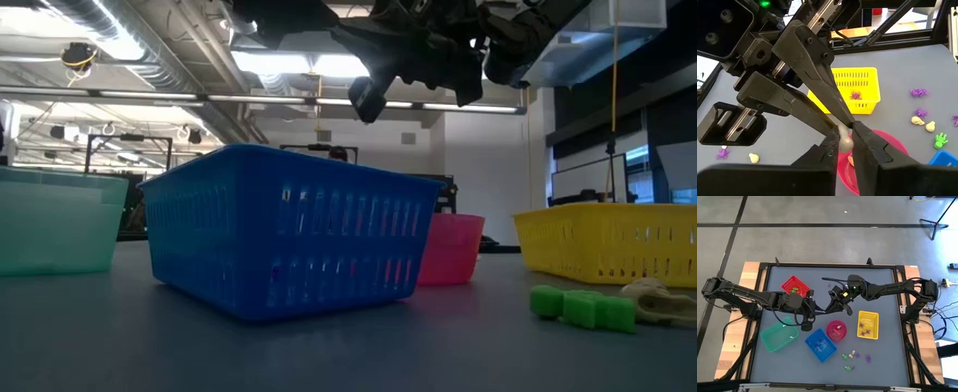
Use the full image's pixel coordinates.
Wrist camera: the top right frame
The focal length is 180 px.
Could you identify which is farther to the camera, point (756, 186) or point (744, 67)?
point (744, 67)

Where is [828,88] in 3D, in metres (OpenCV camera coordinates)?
(0.000, -0.007, 0.118)

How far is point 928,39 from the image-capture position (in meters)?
0.568

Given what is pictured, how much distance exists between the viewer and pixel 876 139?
78mm

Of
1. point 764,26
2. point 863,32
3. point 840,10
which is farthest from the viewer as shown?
point 863,32

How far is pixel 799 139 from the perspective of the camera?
0.378 metres

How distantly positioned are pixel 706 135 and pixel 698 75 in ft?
8.358

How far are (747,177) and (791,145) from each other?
0.351 meters

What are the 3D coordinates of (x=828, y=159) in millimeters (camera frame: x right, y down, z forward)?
(0, 21, 61)

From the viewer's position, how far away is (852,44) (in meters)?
0.582

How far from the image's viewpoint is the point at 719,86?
537 mm

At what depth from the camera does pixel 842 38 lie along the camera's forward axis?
61.6 centimetres

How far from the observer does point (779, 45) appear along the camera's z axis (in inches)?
4.86

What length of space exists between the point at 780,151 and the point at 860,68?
26.6 centimetres

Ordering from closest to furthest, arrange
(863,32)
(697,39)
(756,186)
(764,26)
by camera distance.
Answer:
(756,186), (697,39), (764,26), (863,32)

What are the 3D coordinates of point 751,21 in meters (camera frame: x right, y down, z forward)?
(-0.059, -0.059, 0.135)

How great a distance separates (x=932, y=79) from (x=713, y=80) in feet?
2.126

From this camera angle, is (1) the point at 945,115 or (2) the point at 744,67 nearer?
(2) the point at 744,67

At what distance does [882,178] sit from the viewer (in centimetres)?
5.2

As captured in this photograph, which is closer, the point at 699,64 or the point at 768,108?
the point at 768,108

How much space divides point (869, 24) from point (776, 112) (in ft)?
3.167

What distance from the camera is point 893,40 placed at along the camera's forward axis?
0.590 metres

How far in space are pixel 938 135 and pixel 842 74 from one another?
24.5 cm
